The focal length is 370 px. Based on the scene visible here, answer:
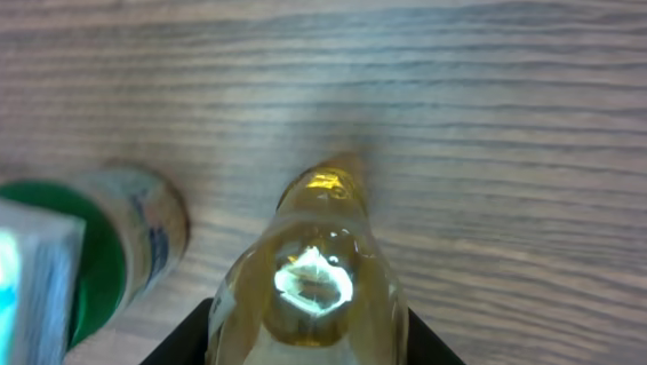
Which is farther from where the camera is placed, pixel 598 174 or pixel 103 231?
pixel 598 174

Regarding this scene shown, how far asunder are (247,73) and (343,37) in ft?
0.169

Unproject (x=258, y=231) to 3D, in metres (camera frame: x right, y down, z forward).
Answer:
(-0.035, 0.026, 0.199)

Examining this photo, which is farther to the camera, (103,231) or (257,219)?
(257,219)

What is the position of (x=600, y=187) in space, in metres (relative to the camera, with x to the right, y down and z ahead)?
(0.138, 0.002, 0.187)

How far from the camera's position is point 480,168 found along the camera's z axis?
189 mm

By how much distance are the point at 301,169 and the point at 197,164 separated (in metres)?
0.056

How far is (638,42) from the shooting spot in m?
0.177

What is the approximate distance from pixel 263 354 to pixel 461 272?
0.504 feet

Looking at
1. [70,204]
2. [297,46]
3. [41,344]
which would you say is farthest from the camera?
[297,46]

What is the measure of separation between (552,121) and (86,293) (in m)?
0.213

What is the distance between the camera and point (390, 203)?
0.634ft

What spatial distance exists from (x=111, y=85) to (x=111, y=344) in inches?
5.89

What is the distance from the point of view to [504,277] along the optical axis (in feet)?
0.642

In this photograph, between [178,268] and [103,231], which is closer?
[103,231]

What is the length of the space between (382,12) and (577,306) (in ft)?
0.595

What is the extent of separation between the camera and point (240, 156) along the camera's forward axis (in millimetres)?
194

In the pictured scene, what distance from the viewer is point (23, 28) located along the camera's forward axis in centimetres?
19.1

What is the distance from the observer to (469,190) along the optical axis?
19.0cm

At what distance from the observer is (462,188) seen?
19.0 centimetres

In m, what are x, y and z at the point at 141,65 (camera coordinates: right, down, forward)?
(-0.095, -0.061, 0.190)

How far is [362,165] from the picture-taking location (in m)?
0.191

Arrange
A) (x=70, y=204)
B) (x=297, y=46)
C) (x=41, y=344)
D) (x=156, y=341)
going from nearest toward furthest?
1. (x=41, y=344)
2. (x=70, y=204)
3. (x=297, y=46)
4. (x=156, y=341)
